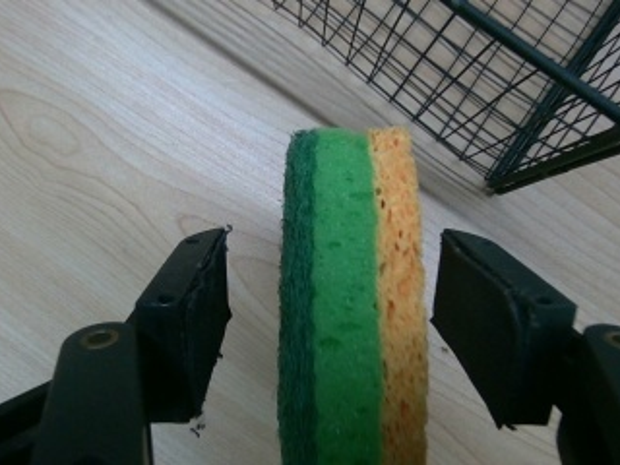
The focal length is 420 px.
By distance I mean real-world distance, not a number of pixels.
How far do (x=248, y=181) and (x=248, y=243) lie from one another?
27 mm

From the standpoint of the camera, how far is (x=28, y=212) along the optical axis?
0.17m

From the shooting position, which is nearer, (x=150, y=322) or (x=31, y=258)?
(x=150, y=322)

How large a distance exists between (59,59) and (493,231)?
20.4 centimetres

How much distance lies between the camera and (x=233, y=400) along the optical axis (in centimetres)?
17.0

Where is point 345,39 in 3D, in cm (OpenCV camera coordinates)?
(1.6, -8.5, 18.6)

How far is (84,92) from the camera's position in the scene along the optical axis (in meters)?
0.18

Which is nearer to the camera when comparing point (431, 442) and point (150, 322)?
point (150, 322)

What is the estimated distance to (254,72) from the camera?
0.18m

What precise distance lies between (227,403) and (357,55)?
159 millimetres

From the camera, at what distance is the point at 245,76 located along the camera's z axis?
0.603 feet

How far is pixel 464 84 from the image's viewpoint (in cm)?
18.8

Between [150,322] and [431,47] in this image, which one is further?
[431,47]

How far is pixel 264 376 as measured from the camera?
0.562ft

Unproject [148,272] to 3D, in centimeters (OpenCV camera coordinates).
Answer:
(-6.7, 1.7, 17.3)

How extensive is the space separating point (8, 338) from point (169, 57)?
5.36 inches

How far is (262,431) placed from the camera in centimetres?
16.9
